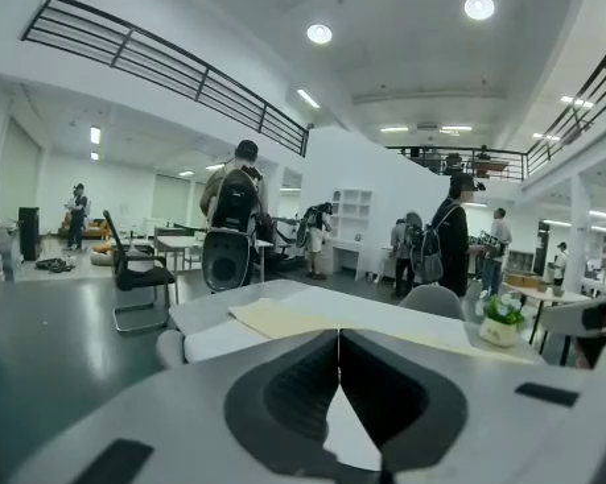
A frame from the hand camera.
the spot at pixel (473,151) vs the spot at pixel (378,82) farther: spot at pixel (378,82)
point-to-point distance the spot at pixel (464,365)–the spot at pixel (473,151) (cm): 622
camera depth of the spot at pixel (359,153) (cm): 418
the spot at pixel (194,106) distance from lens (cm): 295
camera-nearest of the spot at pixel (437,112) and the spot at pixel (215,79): spot at pixel (215,79)
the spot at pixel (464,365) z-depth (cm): 5
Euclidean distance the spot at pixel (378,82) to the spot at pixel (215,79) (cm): 439
